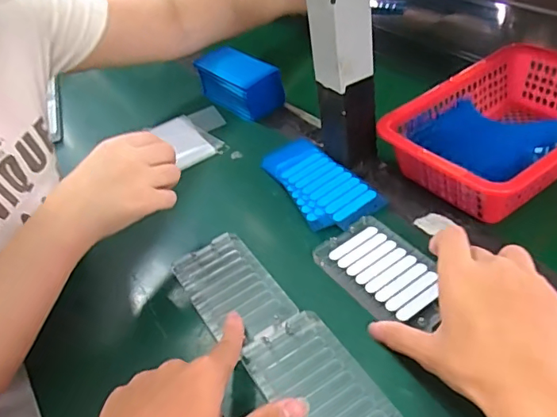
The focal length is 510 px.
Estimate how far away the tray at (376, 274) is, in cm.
43.0
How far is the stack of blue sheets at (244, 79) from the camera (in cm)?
68.3
